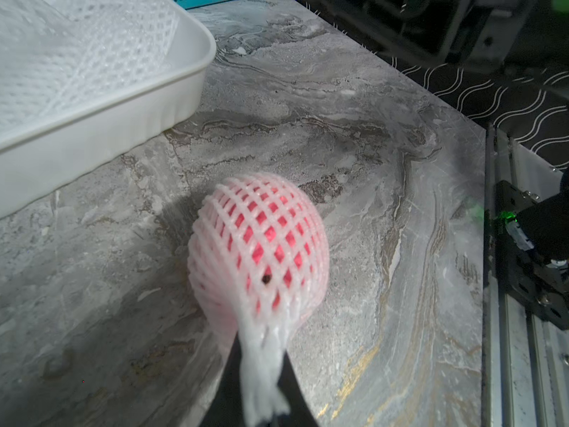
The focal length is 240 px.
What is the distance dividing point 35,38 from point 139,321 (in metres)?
0.22

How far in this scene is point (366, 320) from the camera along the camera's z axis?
202mm

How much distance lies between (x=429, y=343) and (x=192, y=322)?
192 mm

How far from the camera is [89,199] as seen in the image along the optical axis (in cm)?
16.2

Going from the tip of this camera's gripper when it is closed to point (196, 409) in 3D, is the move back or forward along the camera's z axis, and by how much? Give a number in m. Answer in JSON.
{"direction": "forward", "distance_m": 0.037}

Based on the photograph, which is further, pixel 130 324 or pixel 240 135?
pixel 240 135

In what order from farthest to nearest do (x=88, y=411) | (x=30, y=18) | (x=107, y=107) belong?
(x=30, y=18)
(x=107, y=107)
(x=88, y=411)

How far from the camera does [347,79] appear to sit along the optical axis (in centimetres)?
41.2

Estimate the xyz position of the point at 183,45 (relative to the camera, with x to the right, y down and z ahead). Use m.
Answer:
(-0.096, -0.149, 0.211)

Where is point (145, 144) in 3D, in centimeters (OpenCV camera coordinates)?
(-12.6, -5.8, 20.2)

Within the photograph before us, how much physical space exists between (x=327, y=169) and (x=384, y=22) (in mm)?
186

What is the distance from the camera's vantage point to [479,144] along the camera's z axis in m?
0.46

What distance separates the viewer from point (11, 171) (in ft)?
0.37

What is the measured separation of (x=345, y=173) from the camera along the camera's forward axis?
0.28 metres

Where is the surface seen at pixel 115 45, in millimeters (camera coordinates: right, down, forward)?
(-151, -141, 193)

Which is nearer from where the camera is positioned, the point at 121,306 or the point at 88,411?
the point at 88,411

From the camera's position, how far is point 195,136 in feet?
0.75

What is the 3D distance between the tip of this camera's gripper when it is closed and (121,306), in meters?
0.10

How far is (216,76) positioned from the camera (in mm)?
286

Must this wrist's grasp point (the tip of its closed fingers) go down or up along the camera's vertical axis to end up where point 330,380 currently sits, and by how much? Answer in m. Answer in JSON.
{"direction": "down", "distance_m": 0.059}

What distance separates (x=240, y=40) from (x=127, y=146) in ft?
0.87

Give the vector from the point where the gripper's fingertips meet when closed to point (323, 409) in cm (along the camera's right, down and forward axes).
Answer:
(3.3, 7.0, 6.2)

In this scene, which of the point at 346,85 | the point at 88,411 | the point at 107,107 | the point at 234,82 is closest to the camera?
the point at 88,411

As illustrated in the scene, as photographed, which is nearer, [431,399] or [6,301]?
[6,301]

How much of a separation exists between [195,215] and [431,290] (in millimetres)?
228

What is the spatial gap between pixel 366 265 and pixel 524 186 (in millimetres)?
386

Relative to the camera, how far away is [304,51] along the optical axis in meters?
0.41
